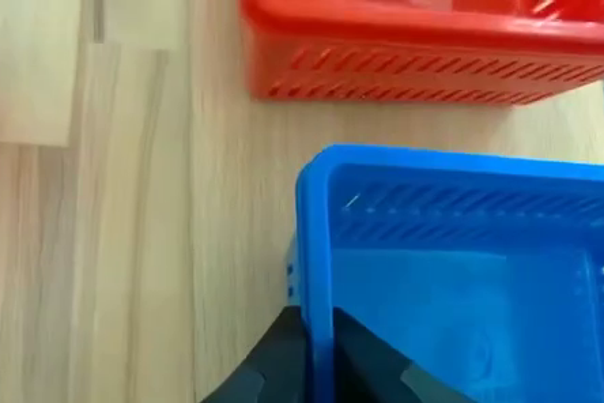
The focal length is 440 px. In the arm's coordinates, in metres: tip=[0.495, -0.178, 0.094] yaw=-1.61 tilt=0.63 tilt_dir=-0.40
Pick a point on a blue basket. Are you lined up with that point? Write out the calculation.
Blue basket: at (483, 285)
Going straight down, the gripper lands at: (251, 334)
Offset right in the picture ≈ 0.097 m
Offset up in the picture ≈ 0.022 m
Picture right, in the arm's axes = (cos(yaw), sin(yaw)) = (cos(-1.61), sin(-1.61)) = (-0.039, -0.999)
Picture up, in the arm's axes = (-sin(yaw), cos(yaw)) = (0.999, -0.039)
Move = offset right × picture right + offset up × picture up = 0.097 × (-0.039, -0.999) + 0.022 × (0.999, -0.039) = (0.018, -0.098) m
New position = tip + move = (0.495, -0.178) + (0.018, -0.098) = (0.513, -0.276) m
Distance to move = √(0.018² + (-0.098)²) = 0.100 m
Lined up (within 0.02 m)? 0.100 ≥ 0.02, so no
